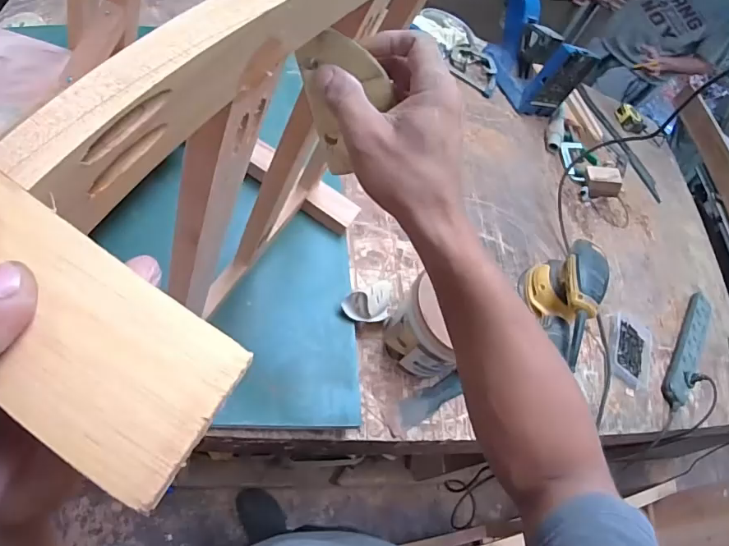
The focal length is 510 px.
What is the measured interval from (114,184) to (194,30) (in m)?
0.05

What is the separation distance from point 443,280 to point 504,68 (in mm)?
943

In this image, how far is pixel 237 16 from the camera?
0.15m

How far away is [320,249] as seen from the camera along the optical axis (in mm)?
654

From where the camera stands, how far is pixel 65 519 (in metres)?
1.05

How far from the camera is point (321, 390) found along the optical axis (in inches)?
21.95

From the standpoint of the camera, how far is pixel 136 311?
96 millimetres

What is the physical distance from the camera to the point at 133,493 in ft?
0.26

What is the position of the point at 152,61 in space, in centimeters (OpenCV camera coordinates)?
(-5.8, -6.3, 12.7)

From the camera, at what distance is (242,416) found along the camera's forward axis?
1.784 ft

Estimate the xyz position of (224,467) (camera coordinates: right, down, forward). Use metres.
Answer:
(-0.313, 0.435, 1.048)

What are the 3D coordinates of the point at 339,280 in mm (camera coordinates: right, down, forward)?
(-31, 9, 642)

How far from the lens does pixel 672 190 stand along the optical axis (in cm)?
124.3

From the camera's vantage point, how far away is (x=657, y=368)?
878 mm

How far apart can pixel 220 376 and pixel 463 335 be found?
0.867 ft
